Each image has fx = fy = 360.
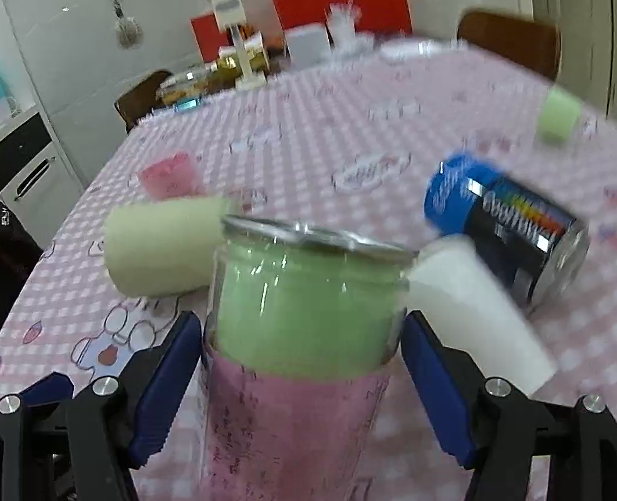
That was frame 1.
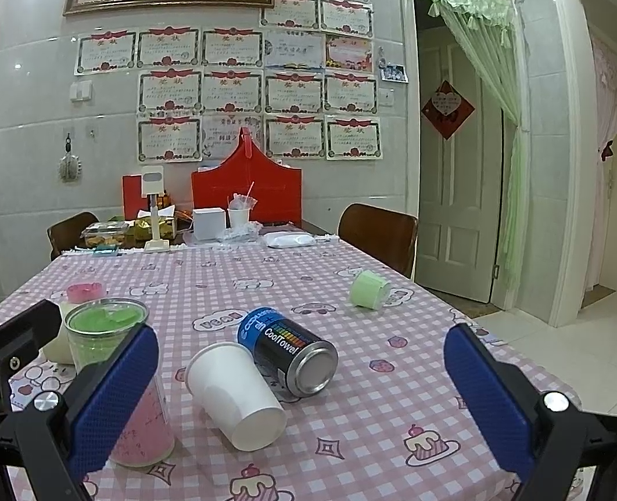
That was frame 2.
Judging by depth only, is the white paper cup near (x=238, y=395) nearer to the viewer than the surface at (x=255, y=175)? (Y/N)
Y
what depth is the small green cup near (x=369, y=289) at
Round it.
56 centimetres
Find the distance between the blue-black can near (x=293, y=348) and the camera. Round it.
34 centimetres
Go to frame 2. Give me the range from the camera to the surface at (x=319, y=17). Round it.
140 centimetres
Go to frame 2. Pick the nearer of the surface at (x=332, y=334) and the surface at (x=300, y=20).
the surface at (x=332, y=334)
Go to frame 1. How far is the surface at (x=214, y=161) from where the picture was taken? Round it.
48 centimetres
